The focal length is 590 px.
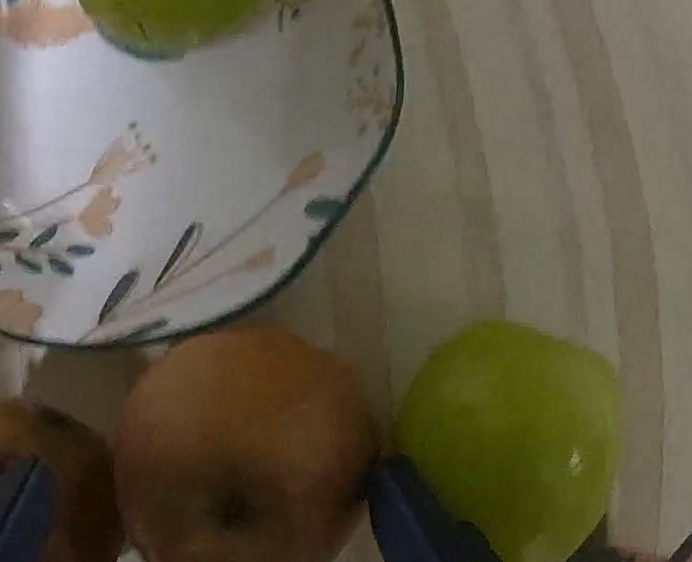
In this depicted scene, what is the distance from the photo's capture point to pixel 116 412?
0.17m

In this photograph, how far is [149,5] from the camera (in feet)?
0.41

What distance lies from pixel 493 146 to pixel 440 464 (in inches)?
3.52

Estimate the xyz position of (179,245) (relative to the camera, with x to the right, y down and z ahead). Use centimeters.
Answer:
(-4.5, -1.0, 15.5)

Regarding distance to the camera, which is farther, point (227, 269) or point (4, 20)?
point (4, 20)

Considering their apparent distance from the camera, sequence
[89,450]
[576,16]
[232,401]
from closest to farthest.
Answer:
[232,401], [89,450], [576,16]

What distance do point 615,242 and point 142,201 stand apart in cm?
13.6

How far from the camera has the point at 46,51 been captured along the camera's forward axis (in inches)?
6.59

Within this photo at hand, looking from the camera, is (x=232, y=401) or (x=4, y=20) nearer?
(x=232, y=401)

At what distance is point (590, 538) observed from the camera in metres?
0.15

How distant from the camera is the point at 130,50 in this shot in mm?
165

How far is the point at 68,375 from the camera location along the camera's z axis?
16.8cm

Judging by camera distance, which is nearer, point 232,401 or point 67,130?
point 232,401

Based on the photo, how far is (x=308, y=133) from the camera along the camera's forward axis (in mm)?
152

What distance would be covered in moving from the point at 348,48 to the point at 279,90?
0.080 feet

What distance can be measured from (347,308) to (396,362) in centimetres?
2.0

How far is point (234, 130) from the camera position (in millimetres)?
159

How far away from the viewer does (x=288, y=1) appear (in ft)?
0.52

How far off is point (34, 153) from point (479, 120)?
0.444 feet

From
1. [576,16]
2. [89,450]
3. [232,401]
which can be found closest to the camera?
[232,401]

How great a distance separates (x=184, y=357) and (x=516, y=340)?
0.239ft

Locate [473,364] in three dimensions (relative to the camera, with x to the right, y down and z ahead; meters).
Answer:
(0.028, 0.017, 0.125)

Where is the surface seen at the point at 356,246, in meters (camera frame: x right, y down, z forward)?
(0.003, -0.009, 0.163)
